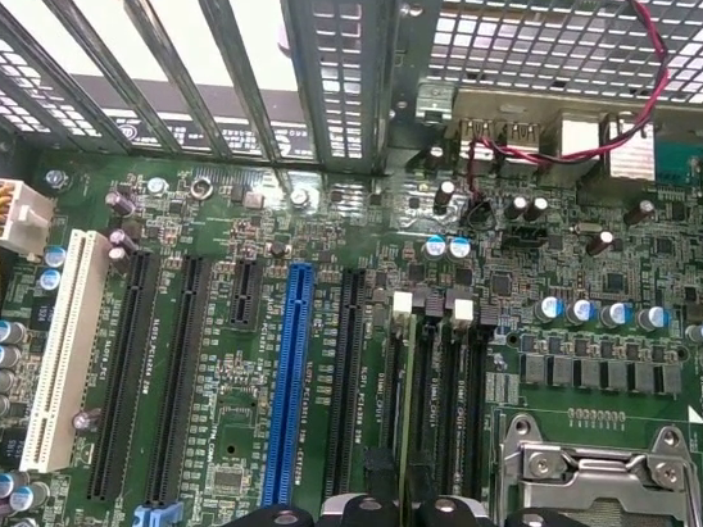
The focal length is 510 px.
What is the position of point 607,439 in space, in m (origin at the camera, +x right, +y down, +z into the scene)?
(0.096, 0.066, 0.183)

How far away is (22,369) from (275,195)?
117 mm

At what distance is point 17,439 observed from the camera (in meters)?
0.186

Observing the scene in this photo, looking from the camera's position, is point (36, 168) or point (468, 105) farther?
point (36, 168)

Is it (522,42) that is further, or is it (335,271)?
(335,271)

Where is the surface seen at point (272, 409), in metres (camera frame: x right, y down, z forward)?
(-0.029, 0.054, 0.186)

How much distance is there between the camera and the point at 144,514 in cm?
16.8

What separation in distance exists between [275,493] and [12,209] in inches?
5.47

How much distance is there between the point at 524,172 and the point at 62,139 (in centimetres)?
18.7

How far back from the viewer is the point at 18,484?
0.588 feet

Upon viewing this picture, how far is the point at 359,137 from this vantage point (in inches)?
7.20

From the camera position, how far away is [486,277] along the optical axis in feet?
0.657

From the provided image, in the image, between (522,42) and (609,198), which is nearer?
(522,42)

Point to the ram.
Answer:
(406, 408)

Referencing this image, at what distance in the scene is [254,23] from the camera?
0.433 ft

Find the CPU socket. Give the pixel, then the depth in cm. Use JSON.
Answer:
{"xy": [592, 478], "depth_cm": 17.4}

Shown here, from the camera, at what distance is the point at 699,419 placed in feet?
0.604

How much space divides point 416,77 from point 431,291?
79mm

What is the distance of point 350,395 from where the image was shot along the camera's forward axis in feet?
0.617
